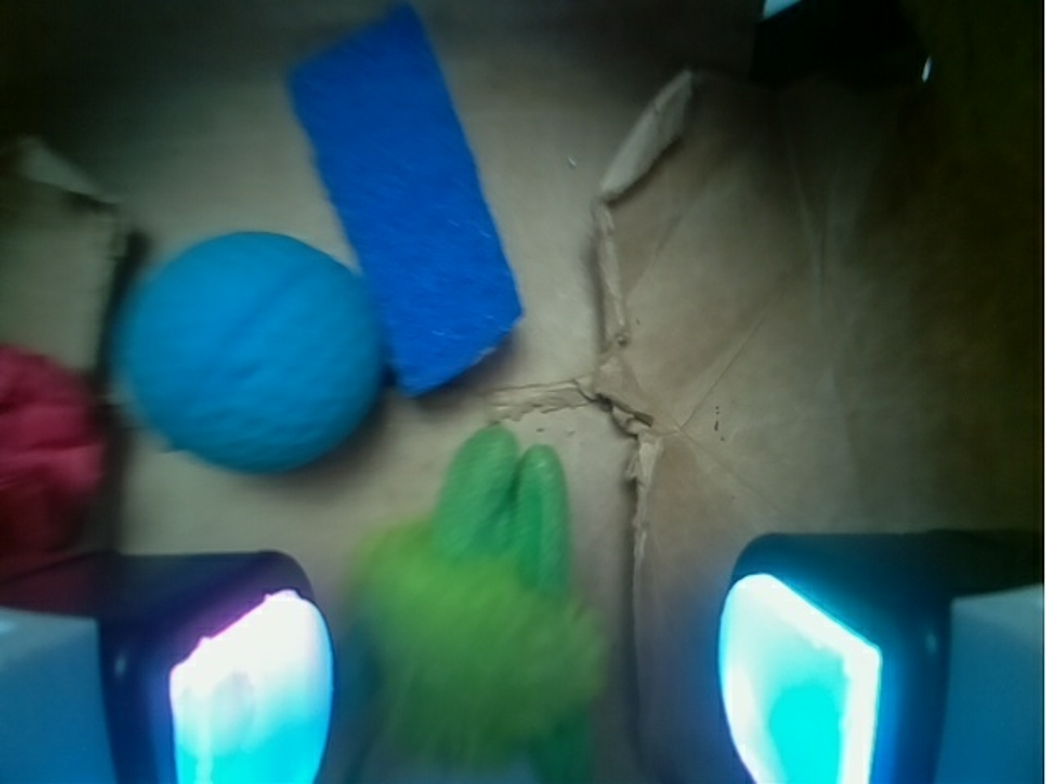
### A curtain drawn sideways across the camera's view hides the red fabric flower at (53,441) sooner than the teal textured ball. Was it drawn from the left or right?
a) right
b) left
b

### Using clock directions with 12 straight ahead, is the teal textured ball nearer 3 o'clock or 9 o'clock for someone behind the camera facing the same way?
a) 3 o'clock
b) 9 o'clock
b

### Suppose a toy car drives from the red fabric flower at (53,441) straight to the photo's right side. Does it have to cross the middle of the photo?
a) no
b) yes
b

